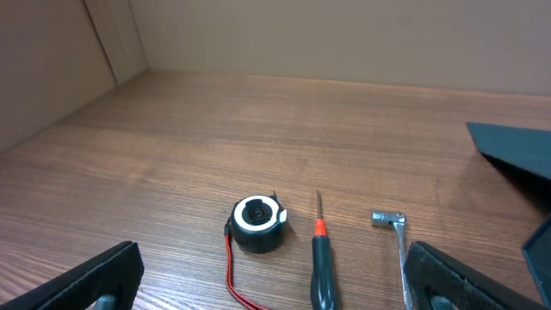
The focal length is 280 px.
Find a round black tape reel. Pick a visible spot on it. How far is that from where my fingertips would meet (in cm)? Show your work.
Where the fingertips would meet: pixel (274, 254), depth: about 9.5 cm
Round black tape reel: pixel (259, 214), depth: about 27.2 cm
Forward = object depth - fingertip depth = 27.2 - 9.5 = 17.7 cm
Right of the fingertips: about -1.6 cm
Down from the fingertips: about 2.4 cm
Total distance = sqrt(forward^2 + right^2 + down^2) = sqrt(17.7^2 + (-1.6)^2 + 2.4^2) = 17.9 cm
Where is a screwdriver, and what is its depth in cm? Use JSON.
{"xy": [324, 297], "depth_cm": 22.0}
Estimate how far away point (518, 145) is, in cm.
39.4
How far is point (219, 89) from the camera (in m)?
0.59
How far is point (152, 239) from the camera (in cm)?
29.4
